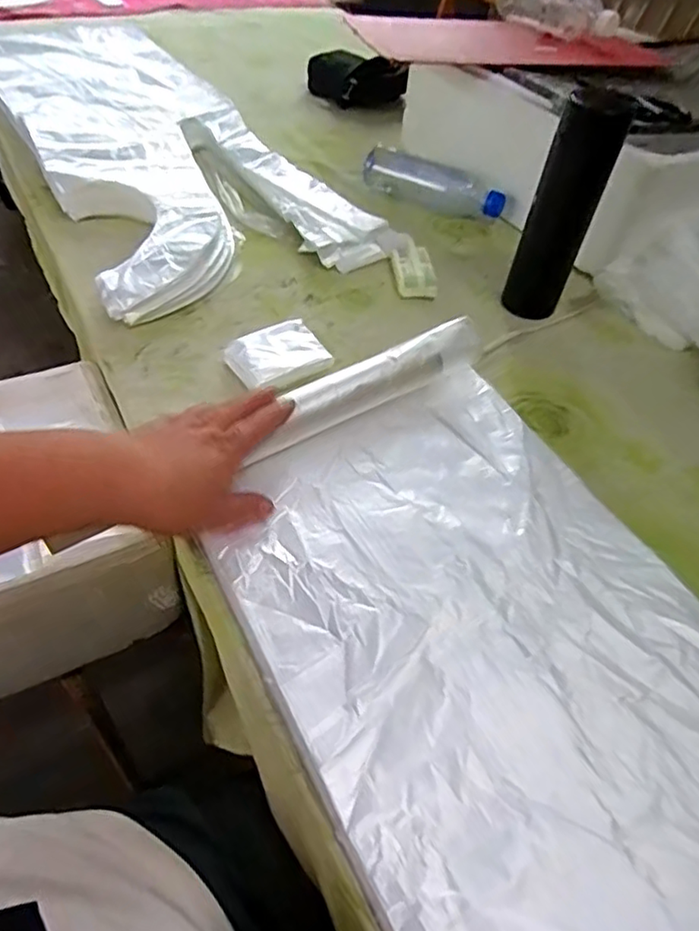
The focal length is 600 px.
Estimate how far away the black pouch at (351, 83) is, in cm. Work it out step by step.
Edge pixels: (307, 73), (406, 90)
Physical size ≈ 18.8 cm
Size in the image = √((406 − 307)² + (90 − 73)²) = 100 px
Distance from the camera = focal length × physical size / size in the image = 600 × 18.8 / 100 = 112.8 cm
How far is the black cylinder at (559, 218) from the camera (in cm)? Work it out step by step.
Edge pixels: (606, 88), (522, 319)
Physical size ≈ 25.3 cm
Size in the image = √((606 − 522)² + (319 − 88)²) = 246 px
Distance from the camera = focal length × physical size / size in the image = 600 × 25.3 / 246 = 61.7 cm
